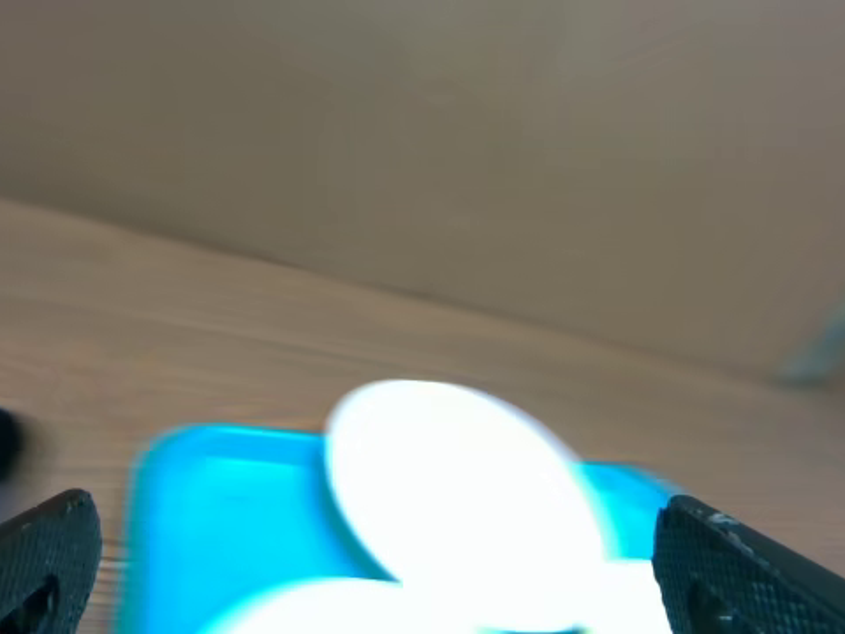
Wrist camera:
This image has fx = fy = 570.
Estimate the left/right move needed to align the gripper with the tray at (208, 502).
1: 3.6 inches right 2: 3.6 inches left
Answer:
2
How far must the end effector move forward until its tips are level with the tray at (208, 502)?
1: 6.5 inches 2: 12.0 inches 3: 3.5 inches
Answer:
1
